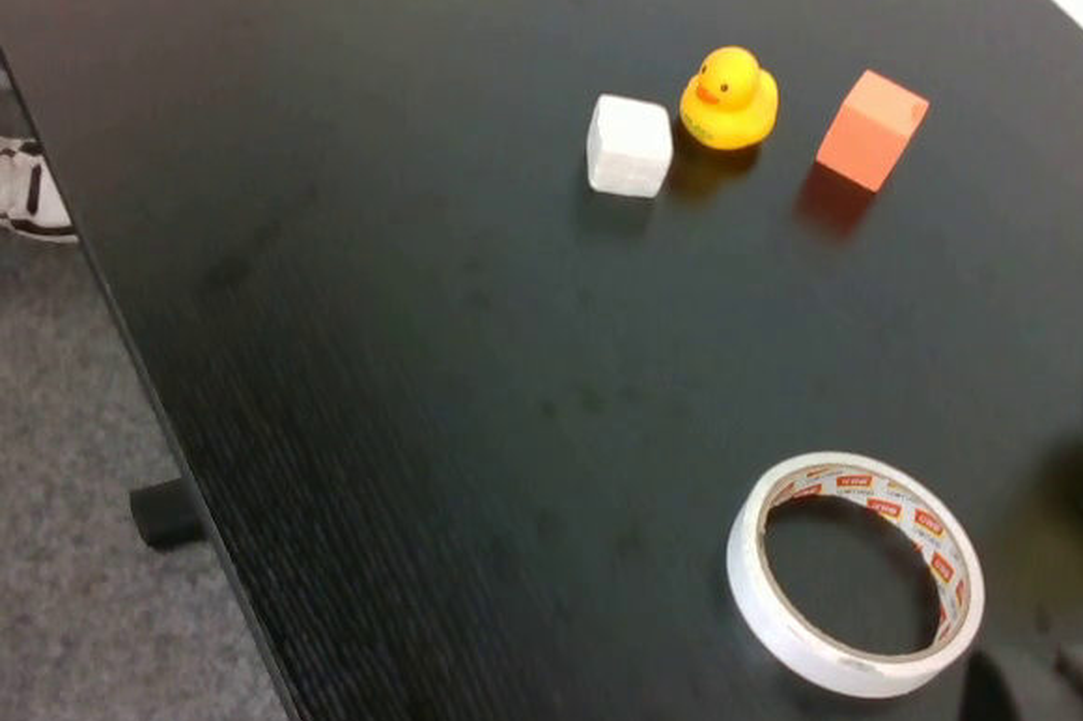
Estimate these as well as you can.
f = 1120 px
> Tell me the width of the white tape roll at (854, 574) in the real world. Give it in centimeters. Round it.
Width-wise, the white tape roll at (854, 574) comes in at 9 cm.
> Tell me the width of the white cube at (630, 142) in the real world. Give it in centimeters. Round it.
Width-wise, the white cube at (630, 142) comes in at 4 cm.
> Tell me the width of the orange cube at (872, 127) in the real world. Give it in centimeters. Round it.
Width-wise, the orange cube at (872, 127) comes in at 3 cm.
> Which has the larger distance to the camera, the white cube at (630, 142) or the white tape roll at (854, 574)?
As for the white cube at (630, 142) and the white tape roll at (854, 574), the farther away is the white cube.
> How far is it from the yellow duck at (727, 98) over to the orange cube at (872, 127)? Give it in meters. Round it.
The segment joining the yellow duck at (727, 98) and the orange cube at (872, 127) has a length of 0.07 m.
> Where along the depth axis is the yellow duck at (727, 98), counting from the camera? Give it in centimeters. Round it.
The depth of the yellow duck at (727, 98) is 50 cm.
